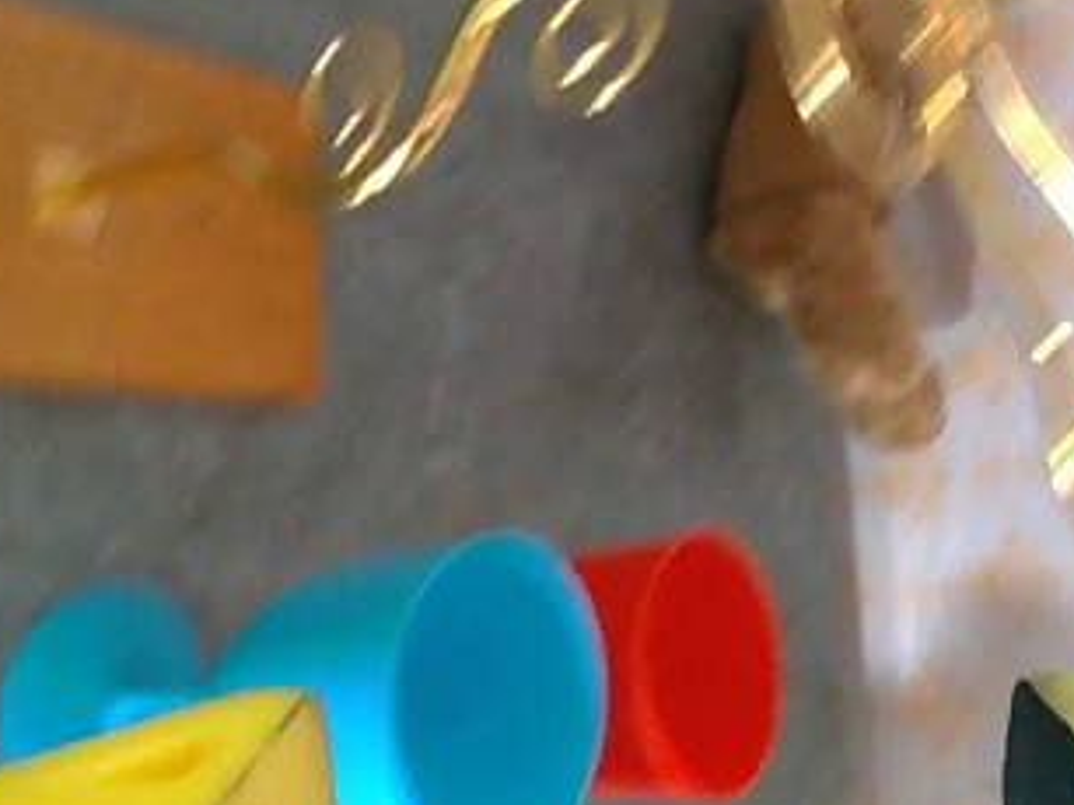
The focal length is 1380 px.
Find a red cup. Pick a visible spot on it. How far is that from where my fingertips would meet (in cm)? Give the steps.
Where the fingertips would meet: pixel (675, 750), depth ≈ 9.4 cm
Red cup: pixel (687, 614), depth ≈ 46.3 cm
Ahead = object depth - fingertip depth = 46.3 - 9.4 = 36.9 cm
Right of the fingertips ≈ 0.9 cm
Down from the fingertips ≈ 9.1 cm
Distance = √(ahead² + right² + down²) = √(36.9² + 0.9² + 9.1²) = 38.0 cm
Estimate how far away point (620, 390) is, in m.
0.71
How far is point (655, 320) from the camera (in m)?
0.76
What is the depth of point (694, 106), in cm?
83.8
